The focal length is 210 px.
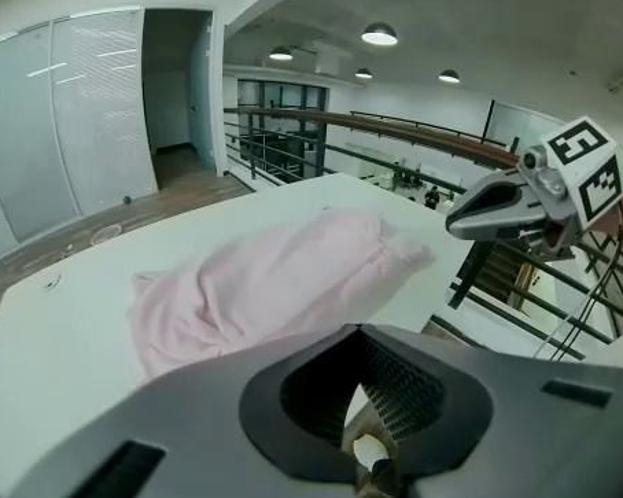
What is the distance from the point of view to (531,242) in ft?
0.497

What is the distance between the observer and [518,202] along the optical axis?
0.478 ft

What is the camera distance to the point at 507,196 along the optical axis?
17.5cm

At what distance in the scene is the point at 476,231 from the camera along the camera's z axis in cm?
17.2

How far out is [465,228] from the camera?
17.8 cm

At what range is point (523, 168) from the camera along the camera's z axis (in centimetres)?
14.8

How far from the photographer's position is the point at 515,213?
142 millimetres

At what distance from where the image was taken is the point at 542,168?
0.401 feet

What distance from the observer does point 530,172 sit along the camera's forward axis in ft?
0.452
